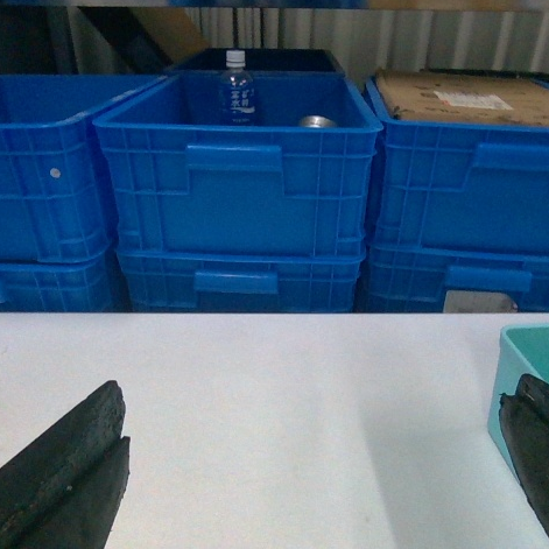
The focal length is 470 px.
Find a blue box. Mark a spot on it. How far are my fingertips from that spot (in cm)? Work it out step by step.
Where the fingertips would meet: at (321, 388), depth ≈ 10.0 cm
Blue box: at (269, 188), depth ≈ 53.5 cm
Ahead = object depth - fingertip depth = 53.5 - 10.0 = 43.5 cm
Right of the fingertips ≈ -2.0 cm
Down from the fingertips ≈ -12.9 cm
Total distance = √(ahead² + right² + down²) = √(43.5² + (-2.0)² + (-12.9)²) = 45.4 cm
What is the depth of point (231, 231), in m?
0.569
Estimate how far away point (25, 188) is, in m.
0.507
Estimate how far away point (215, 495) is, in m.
0.360
